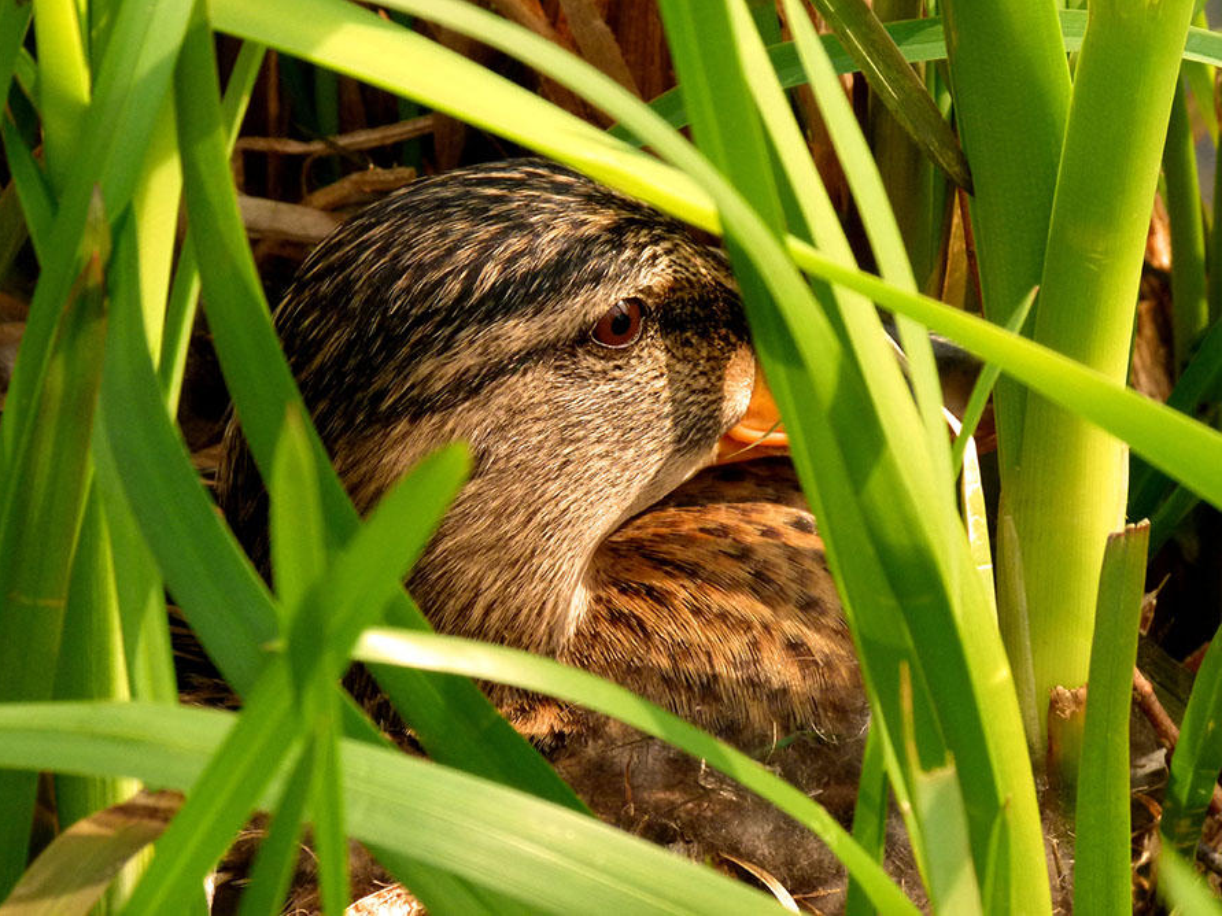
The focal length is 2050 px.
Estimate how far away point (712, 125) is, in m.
0.292
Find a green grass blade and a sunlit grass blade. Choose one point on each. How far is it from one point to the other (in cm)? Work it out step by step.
Green grass blade: pixel (177, 502), depth ≈ 29.0 cm
Sunlit grass blade: pixel (878, 243), depth ≈ 29.2 cm
Difference across the image ≈ 10.6 cm
Depth difference = 29.2 - 29.0 = 0.2 cm
Distance = √(difference across the image² + depth difference²) = √(10.6² + 0.2²) = 10.6 cm
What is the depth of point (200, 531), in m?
0.292
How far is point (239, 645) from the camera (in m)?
0.293
